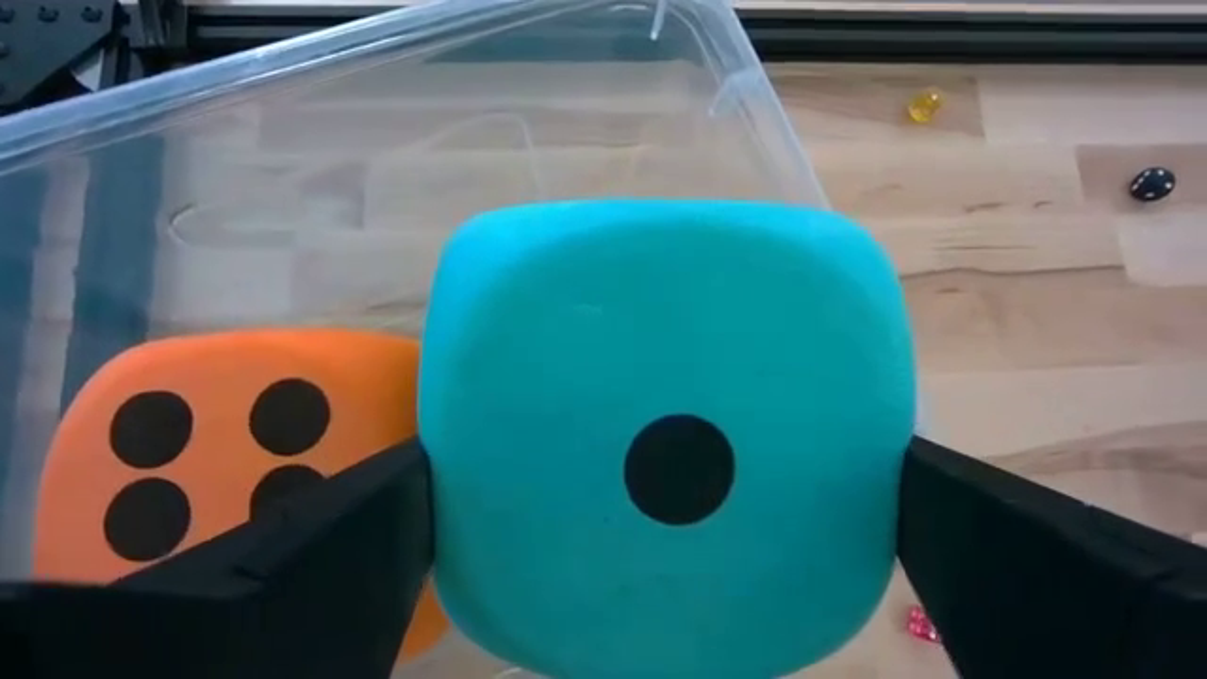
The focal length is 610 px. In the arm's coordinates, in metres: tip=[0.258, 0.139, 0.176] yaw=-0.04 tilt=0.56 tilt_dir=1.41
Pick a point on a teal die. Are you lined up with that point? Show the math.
Teal die: at (668, 368)
Spot straight below the gripper: (665, 451)
Gap right in the image ≈ -0.001 m
Gap up in the image ≈ 0.012 m
Image right, in the arm's axes = (cos(yaw), sin(yaw)) = (cos(-0.04), sin(-0.04)) = (0.999, -0.040)
Image up, in the arm's axes = (-sin(yaw), cos(yaw)) = (0.040, 0.999)
Move = gap right × image right + gap up × image up = -0.001 × (0.999, -0.040) + 0.012 × (0.040, 0.999) = (-0.001, 0.012) m
New position = tip + move = (0.258, 0.139) + (-0.001, 0.012) = (0.257, 0.151) m
Distance to move = √((-0.001)² + 0.012²) = 0.012 m
Lined up (within 0.02 m)? 0.012 < 0.02, so yes
